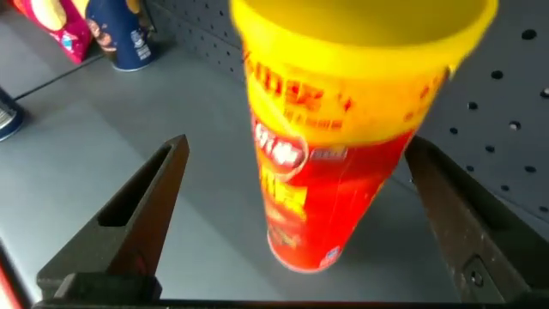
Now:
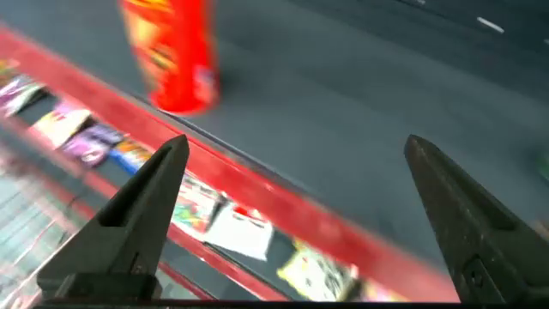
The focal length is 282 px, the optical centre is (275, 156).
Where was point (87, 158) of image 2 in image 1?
hidden
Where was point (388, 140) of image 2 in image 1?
out of view
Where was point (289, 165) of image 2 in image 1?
out of view
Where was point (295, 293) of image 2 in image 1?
out of view
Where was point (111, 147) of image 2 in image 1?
hidden
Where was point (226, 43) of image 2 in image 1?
[236, 256]
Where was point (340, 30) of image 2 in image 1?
[428, 226]
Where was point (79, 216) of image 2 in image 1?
hidden
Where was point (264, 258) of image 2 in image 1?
out of view
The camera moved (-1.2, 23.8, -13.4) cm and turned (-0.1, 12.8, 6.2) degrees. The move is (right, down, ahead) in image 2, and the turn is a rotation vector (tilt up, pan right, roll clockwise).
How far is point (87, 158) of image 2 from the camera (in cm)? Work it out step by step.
In image 1: hidden, so can't triangulate
Depth by eye ~ 69.7 cm
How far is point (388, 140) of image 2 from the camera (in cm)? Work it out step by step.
In image 1: out of view, so can't triangulate
Depth by eye ~ 29.3 cm
